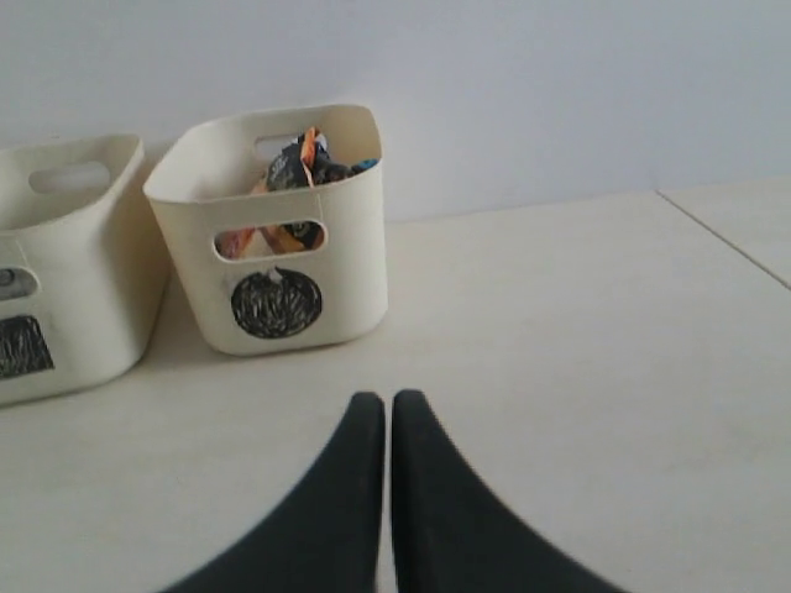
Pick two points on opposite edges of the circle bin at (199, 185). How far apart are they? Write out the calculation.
True size ≈ 15.6 cm
Edge pixels: (169, 246), (382, 215)
Size in the image = sqrt((382 - 169)^2 + (246 - 215)^2) = 215 px
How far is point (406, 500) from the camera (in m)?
0.084
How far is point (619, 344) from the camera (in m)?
0.450
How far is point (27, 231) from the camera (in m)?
0.396
